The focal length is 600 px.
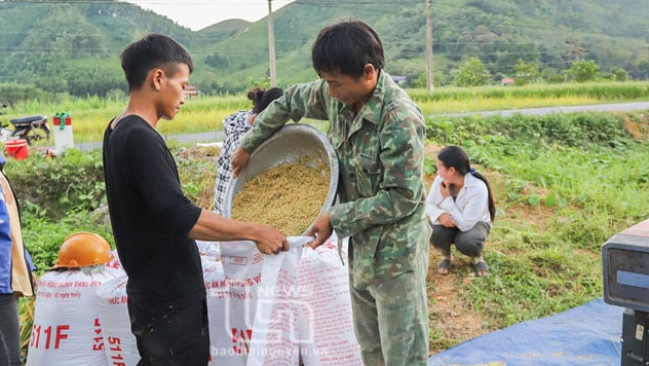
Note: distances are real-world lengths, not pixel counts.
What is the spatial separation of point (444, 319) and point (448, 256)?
926 mm

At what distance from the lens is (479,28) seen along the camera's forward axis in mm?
62534

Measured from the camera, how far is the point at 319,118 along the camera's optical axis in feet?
8.30

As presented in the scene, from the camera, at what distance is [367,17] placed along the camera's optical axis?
63.9 metres

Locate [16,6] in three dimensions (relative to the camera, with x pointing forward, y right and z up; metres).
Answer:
(36.01, -17.45, 9.98)

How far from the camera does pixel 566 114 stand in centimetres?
1215

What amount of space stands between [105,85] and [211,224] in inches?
1316

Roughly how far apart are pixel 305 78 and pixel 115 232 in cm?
4363

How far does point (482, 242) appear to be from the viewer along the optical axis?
14.9 ft

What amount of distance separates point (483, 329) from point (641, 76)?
2718 inches

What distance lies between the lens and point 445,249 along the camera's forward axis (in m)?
4.69

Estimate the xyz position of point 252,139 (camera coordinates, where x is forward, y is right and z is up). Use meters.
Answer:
(2.46, -0.29, 0.17)

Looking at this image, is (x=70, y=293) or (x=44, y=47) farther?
(x=44, y=47)

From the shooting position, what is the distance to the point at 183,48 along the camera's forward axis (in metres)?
2.17

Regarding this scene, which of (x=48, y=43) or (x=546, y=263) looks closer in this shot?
(x=546, y=263)

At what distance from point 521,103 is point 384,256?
17.6 metres

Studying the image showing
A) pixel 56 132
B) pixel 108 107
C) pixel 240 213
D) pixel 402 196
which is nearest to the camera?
pixel 402 196

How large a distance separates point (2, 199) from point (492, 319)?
9.41 feet

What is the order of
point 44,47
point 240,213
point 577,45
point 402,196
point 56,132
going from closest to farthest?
point 402,196, point 240,213, point 56,132, point 44,47, point 577,45

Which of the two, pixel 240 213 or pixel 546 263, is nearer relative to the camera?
pixel 240 213

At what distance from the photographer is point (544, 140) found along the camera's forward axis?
1086 centimetres

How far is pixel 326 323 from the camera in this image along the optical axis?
279 centimetres

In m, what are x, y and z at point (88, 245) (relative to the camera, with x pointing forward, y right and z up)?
(2.76, -1.06, -0.28)
